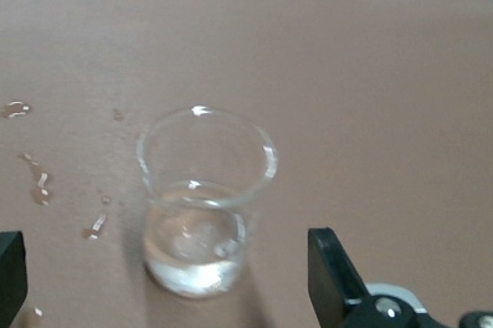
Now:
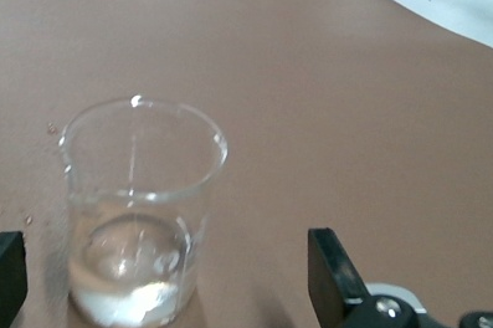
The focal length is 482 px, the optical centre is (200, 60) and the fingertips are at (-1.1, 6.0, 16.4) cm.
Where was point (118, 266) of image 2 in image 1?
[185, 247]
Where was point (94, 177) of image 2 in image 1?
[165, 178]
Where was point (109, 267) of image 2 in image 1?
[178, 247]
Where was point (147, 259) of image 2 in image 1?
[208, 243]
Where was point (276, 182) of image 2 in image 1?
[317, 165]
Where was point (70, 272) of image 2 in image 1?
[145, 247]
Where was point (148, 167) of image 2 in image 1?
[209, 168]
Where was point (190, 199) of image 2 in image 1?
[245, 203]
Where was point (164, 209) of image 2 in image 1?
[223, 208]
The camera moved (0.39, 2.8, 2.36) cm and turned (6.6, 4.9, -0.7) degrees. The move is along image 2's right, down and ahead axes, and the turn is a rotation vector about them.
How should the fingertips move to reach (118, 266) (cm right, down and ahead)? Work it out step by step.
In image 1: (185, 247)
Lens distortion: small
Without the rotation = (185, 247) rotated by (-6.6, -4.9, 0.7) degrees = (139, 315)
Parallax in y = 315 - 266 = 49 px
Pixels from centre = 315 - 60 = 255 px
Depth = (focal length · move down - pixels from centre · move ahead) / parallax = (482 · 2.8 - 255 · 2.36) / 49 = (1349.6 - 601.8) / 49 = 747.8 / 49 = 15.3 cm
Right of the camera = (x - centre x) · depth / focal length = (118 - 200) · 15.3 / 482 = -2.6 cm
Down from the camera = (y - centre y) · depth / focal length = (266 - 60) · 15.3 / 482 = 6.5 cm
From the fingertips = (right, down, depth) - fingertips = (-2.6, 6.5, 15.3) - (-1.1, 6.0, 16.4) = (-1.5, 0.5, -1.1) cm
Between the fingers? yes
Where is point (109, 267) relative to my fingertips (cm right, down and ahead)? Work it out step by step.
In image 1: (178, 247)
Lens distortion: small
Without the rotation = (178, 247) rotated by (-6.6, -4.9, 0.7) degrees = (131, 315)
Parallax in y = 315 - 267 = 48 px
Pixels from centre = 315 - 60 = 255 px
Depth = (focal length · move down - pixels from centre · move ahead) / parallax = (482 · 2.8 - 255 · 2.36) / 48 = (1349.6 - 601.8) / 48 = 747.8 / 48 = 15.6 cm
Right of the camera = (x - centre x) · depth / focal length = (109 - 200) · 15.6 / 482 = -2.9 cm
Down from the camera = (y - centre y) · depth / focal length = (267 - 60) · 15.6 / 482 = 6.7 cm
From the fingertips = (right, down, depth) - fingertips = (-2.9, 6.7, 15.6) - (-1.1, 6.0, 16.4) = (-1.8, 0.7, -0.8) cm
Between the fingers? yes
